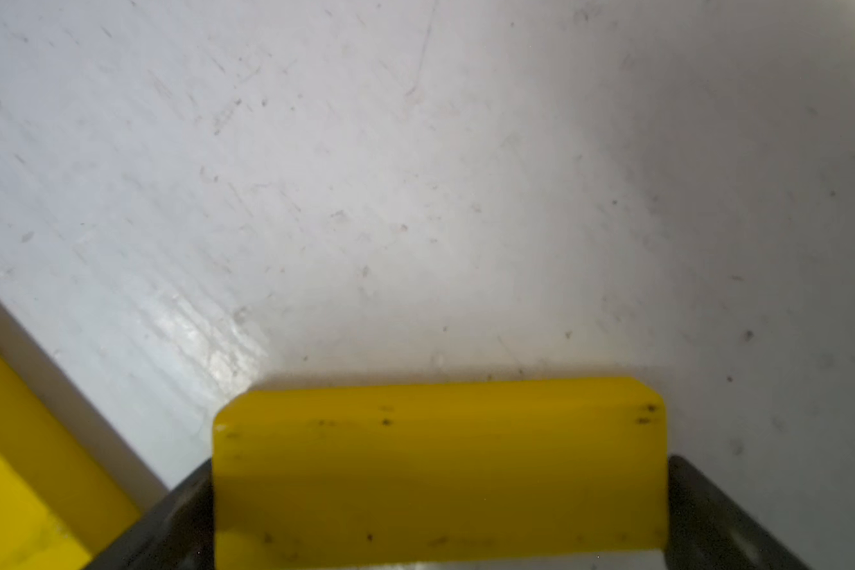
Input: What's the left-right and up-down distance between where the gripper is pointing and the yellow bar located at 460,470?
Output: Right: 0.2 centimeters; up: 1.1 centimeters
